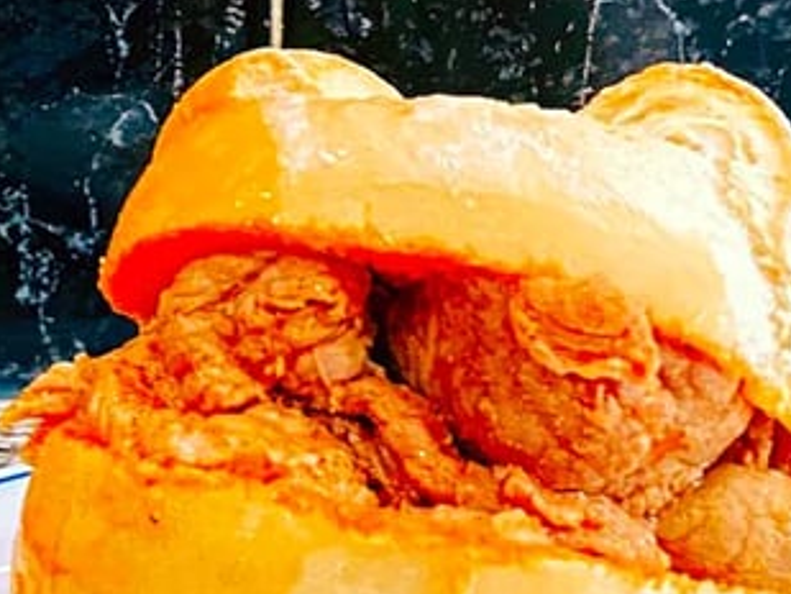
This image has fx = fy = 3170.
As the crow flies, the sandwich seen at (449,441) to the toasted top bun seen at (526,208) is 3.6 cm.
